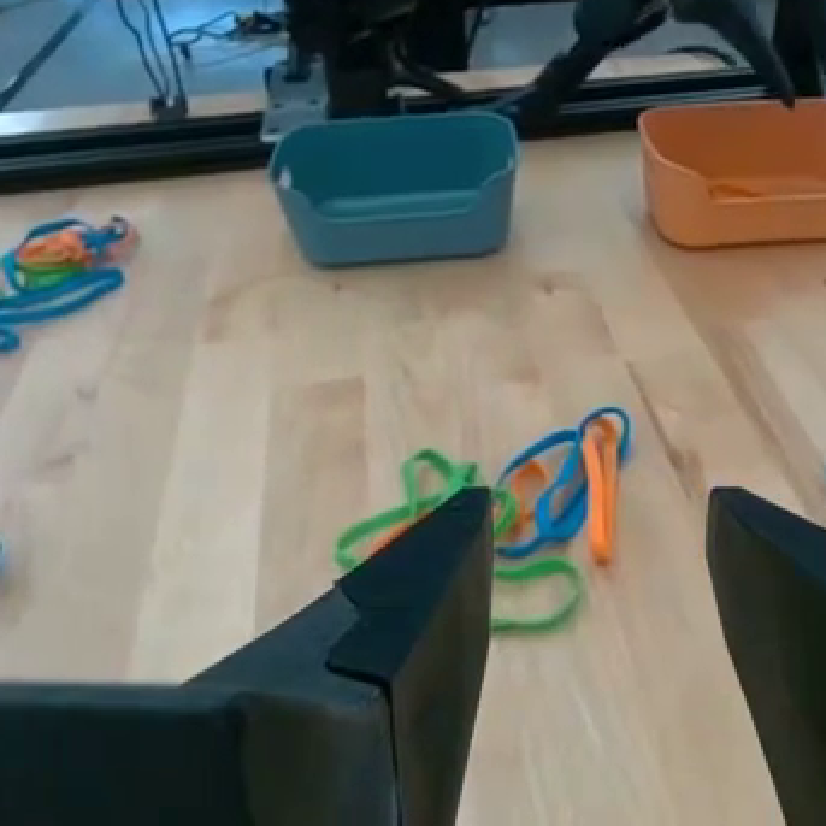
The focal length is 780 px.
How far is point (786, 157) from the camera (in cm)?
55.7
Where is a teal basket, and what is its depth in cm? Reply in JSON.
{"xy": [393, 186], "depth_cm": 55.1}
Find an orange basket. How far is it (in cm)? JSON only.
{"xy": [757, 174], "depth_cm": 56.2}
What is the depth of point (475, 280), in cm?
48.5
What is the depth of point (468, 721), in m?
0.090
